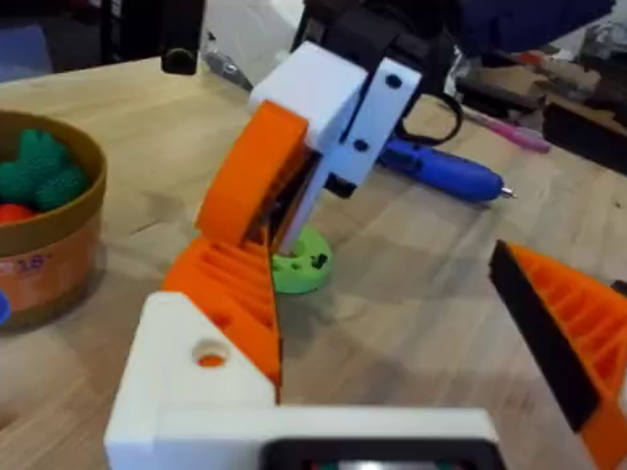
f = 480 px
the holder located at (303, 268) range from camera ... 41.0 centimeters
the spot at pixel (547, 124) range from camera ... 155.6 centimeters
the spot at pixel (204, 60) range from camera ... 77.2 centimeters
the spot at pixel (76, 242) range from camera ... 29.1 centimeters
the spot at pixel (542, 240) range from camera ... 61.0 centimeters
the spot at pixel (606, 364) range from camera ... 12.1 centimeters
